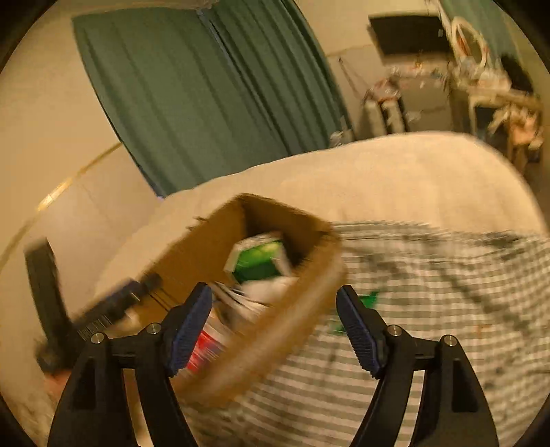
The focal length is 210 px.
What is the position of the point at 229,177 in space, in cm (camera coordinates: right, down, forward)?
(-18.4, -21.2, 82.0)

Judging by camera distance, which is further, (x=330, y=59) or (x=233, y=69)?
(x=233, y=69)

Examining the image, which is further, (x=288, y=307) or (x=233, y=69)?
(x=233, y=69)

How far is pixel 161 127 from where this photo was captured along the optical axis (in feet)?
3.66

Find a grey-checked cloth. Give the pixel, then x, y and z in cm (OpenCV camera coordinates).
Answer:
[429,292], at (23.7, 9.5, 25.2)

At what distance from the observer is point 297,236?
31.8cm

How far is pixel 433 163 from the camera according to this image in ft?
1.18

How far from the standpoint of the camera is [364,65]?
54.57 inches

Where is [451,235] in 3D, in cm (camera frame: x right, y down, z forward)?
(30.6, 0.7, 27.2)

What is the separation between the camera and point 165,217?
0.80m

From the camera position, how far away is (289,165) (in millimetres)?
645

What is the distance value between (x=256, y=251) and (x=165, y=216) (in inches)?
25.37

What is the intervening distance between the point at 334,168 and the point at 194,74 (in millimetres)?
1671

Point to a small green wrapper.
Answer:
[365,299]

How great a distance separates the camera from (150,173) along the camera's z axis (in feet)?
3.53

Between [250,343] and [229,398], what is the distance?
0.12m

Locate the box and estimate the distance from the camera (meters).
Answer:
(261,330), 0.200 meters

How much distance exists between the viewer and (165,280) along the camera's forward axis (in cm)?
33.1

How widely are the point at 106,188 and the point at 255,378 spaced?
1.10 meters

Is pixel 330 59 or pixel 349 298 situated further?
pixel 330 59
